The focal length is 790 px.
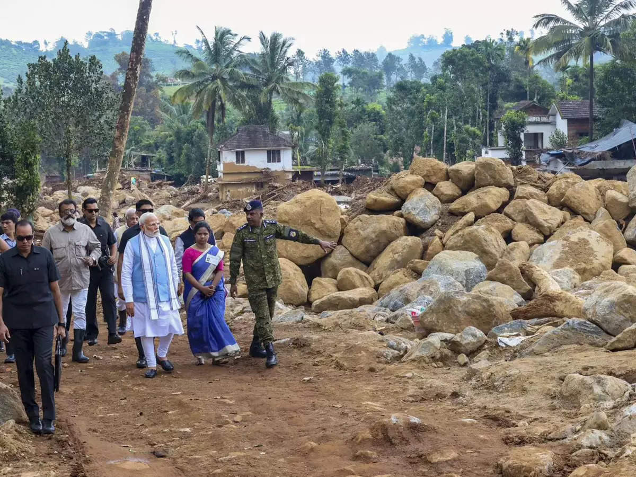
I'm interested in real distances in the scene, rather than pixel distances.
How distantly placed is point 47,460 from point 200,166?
5255 cm

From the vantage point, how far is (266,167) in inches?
1891

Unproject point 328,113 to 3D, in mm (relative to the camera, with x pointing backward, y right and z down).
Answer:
(-47125, 645, -7414)

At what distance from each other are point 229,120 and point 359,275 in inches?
2360

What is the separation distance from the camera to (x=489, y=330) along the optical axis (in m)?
9.20

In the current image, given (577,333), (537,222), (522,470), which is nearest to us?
(522,470)

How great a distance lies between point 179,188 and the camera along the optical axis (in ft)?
181

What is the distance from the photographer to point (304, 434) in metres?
5.89

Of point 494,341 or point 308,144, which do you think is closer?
point 494,341

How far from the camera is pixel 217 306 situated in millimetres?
8547

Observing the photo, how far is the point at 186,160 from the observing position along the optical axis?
57281 mm

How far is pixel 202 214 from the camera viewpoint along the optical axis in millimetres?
9094

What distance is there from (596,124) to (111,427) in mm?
42032

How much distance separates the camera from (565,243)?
1319 centimetres

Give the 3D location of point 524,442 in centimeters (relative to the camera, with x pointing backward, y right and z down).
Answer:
(-521, 136, 134)

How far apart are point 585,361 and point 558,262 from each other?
6.33 m

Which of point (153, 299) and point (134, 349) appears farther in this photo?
point (134, 349)

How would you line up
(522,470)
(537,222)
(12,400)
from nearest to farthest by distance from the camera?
(522,470) < (12,400) < (537,222)

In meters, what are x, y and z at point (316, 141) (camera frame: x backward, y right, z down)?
(-66.31, -0.16, -8.08)

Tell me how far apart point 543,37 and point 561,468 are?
43069 mm

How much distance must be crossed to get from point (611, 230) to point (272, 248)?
7619 mm

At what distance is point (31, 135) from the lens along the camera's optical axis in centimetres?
1839

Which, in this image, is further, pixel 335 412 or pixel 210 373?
pixel 210 373
